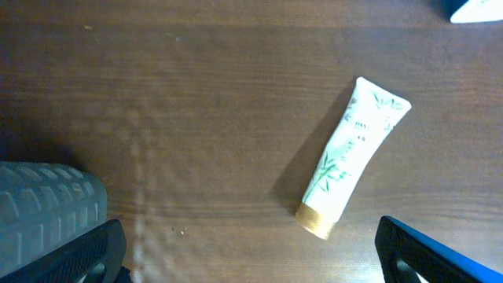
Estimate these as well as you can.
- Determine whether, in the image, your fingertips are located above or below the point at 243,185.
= below
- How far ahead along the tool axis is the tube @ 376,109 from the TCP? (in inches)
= 9.8
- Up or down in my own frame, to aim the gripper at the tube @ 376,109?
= down
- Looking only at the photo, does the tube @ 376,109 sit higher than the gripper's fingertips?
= yes
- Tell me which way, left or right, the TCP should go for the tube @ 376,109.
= right
